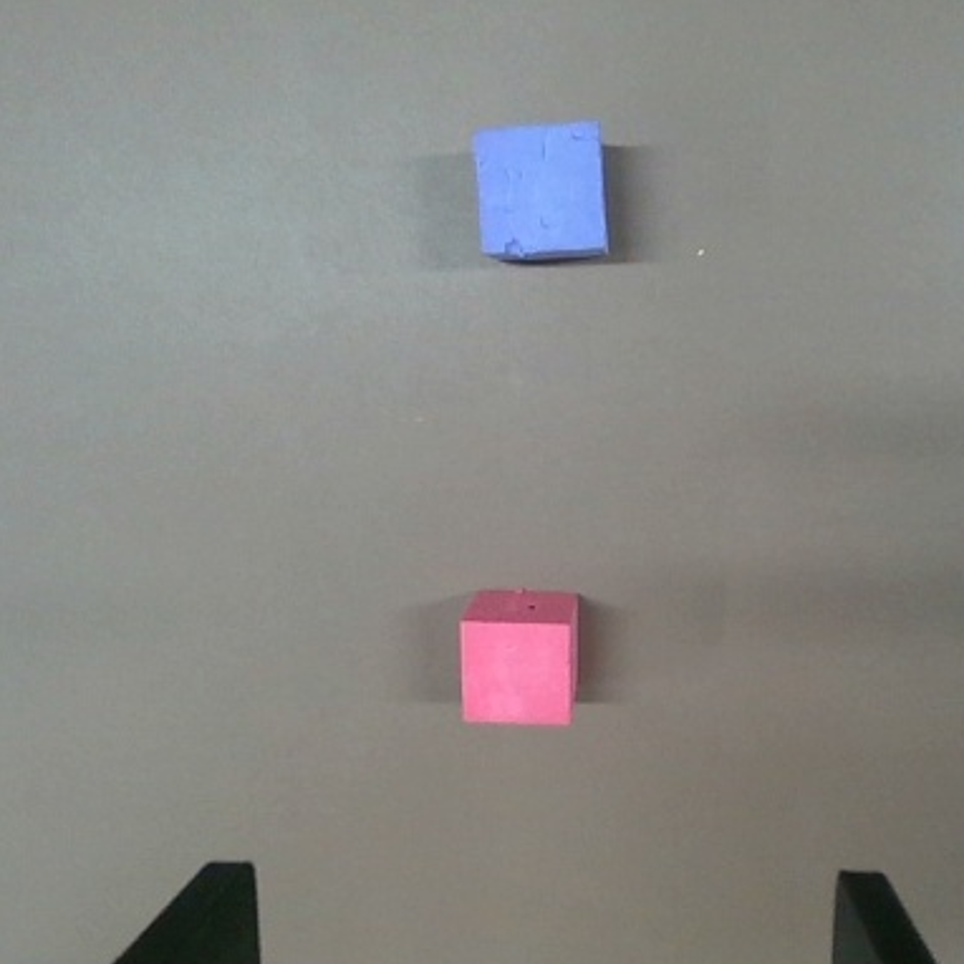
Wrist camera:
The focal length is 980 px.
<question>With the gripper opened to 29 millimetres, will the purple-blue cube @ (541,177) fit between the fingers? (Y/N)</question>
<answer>N</answer>
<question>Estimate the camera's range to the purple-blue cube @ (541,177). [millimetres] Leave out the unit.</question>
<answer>474</answer>
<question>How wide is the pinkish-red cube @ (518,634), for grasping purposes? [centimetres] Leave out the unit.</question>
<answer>6.2</answer>
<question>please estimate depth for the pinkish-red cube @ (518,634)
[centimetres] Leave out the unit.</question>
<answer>53.2</answer>
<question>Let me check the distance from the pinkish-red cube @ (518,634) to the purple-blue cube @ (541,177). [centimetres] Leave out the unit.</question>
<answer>23.4</answer>
